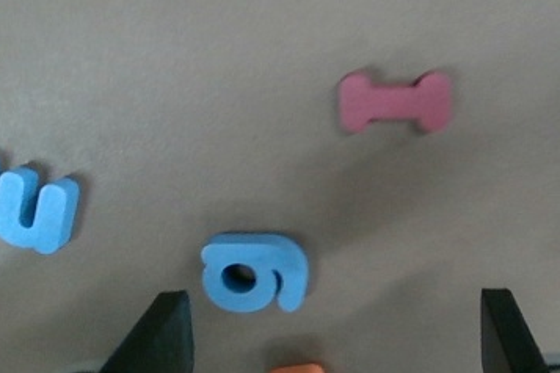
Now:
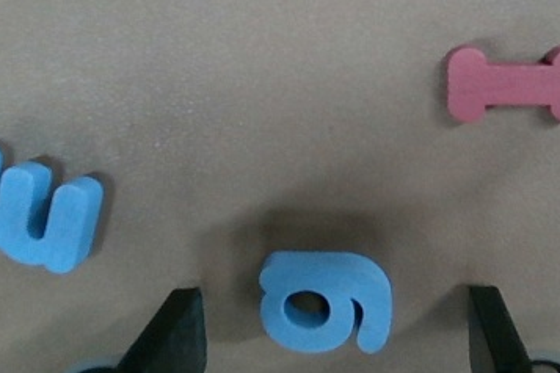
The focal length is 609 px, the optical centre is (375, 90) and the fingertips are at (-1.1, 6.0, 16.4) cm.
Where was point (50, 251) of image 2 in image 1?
[38, 237]
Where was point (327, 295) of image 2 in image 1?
[254, 267]
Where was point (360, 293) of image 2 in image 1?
[280, 266]
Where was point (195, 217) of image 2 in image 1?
[152, 207]
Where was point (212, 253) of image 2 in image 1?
[166, 235]
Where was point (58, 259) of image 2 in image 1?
[45, 243]
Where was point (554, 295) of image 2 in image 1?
[433, 260]
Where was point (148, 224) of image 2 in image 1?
[116, 214]
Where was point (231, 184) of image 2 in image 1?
[179, 181]
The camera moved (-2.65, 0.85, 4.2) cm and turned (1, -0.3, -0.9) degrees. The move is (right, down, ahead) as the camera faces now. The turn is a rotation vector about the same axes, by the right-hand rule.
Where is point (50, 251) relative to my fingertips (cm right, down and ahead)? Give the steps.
In image 1: (38, 237)
Lens distortion: small
With the camera's turn undone = (38, 237) rotated by (-1, 0.3, 0.9) degrees = (38, 243)
Disparity in x = 38 - 50 = -12 px
Pixels from centre = 38 - 375 = -337 px
Depth = (focal length * move right - pixels from centre * move ahead) / disparity = (609 * (-2.65) - (-337) * 4.2) / (-12) = (-1613.85 - (-1415.4)) / (-12) = -198.45 / (-12) = 16.5 cm
Right of the camera = (x - centre x) * depth / focal length = (50 - 375) * 16.5 / 609 = -8.8 cm
Down from the camera = (y - centre y) * depth / focal length = (251 - 90) * 16.5 / 609 = 4.4 cm
Offset = (right, down, depth) - fingertips = (-8.8, 4.4, 16.5) - (-1.1, 6.0, 16.4) = (-7.7, -1.6, 0.1) cm
Between the fingers? no
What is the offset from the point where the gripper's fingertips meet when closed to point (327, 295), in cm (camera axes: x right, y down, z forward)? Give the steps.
In image 1: (254, 267)
Lens distortion: small
With the camera's turn undone = (254, 267) rotated by (-1, 0.3, 0.9) degrees = (254, 276)
Disparity in x = 254 - 327 = -73 px
Pixels from centre = 254 - 375 = -121 px
Depth = (focal length * move right - pixels from centre * move ahead) / disparity = (609 * (-2.65) - (-121) * 4.2) / (-73) = (-1613.85 - (-508.2)) / (-73) = -1105.65 / (-73) = 15.1 cm
Right of the camera = (x - centre x) * depth / focal length = (327 - 375) * 15.1 / 609 = -1.2 cm
Down from the camera = (y - centre y) * depth / focal length = (295 - 90) * 15.1 / 609 = 5.1 cm
Offset = (right, down, depth) - fingertips = (-1.2, 5.1, 15.1) - (-1.1, 6.0, 16.4) = (-0.1, -0.9, -1.3) cm
Between the fingers? yes
